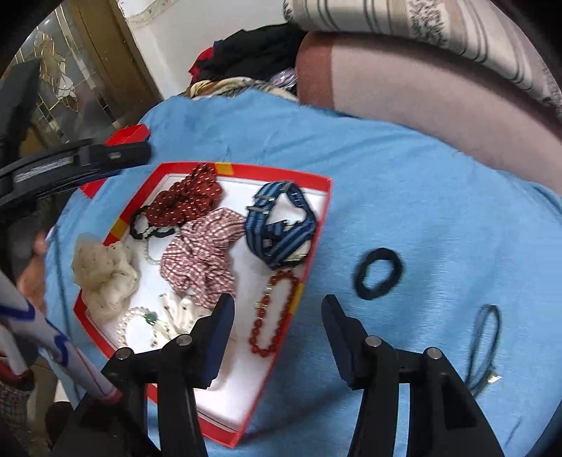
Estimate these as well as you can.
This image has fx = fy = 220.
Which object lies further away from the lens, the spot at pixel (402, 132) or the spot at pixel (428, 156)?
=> The spot at pixel (402, 132)
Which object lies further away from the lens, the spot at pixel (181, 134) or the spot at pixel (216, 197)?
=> The spot at pixel (181, 134)
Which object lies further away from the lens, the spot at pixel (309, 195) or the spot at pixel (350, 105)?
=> The spot at pixel (350, 105)
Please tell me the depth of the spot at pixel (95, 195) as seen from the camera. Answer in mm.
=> 364 mm
